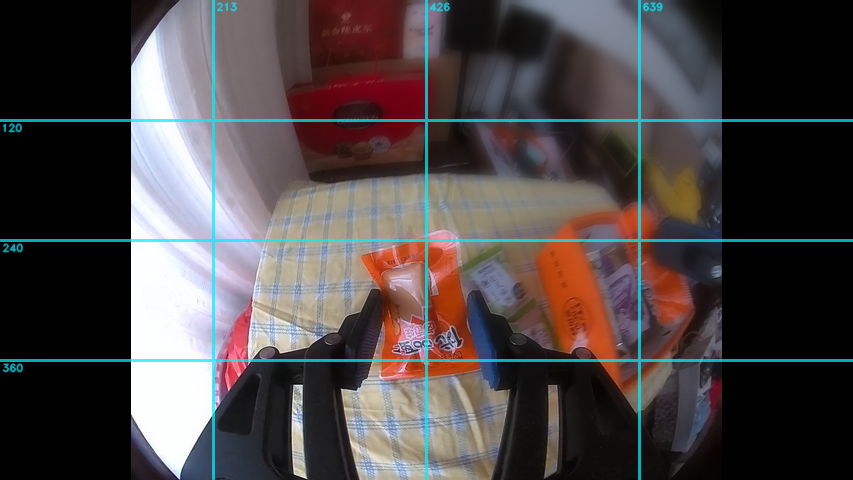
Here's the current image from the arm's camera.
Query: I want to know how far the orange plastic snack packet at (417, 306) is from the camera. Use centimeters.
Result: 11.2 centimetres.
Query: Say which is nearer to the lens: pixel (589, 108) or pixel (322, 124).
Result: Pixel (322, 124).
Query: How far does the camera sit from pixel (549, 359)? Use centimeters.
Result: 6.8 centimetres.
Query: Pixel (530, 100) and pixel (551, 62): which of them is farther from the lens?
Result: Pixel (530, 100).
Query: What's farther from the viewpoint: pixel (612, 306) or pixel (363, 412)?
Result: Pixel (612, 306).
